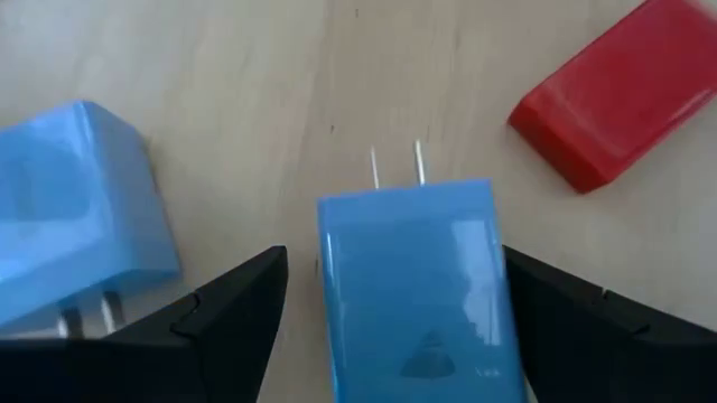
sideways alignment to the red block (centimeters; use signs: + is right) = 7
the red block depth from viewpoint (centimeters) = 10
fingers-to-red block vertical offset, tool frame (centimeters; positive means down) = -5
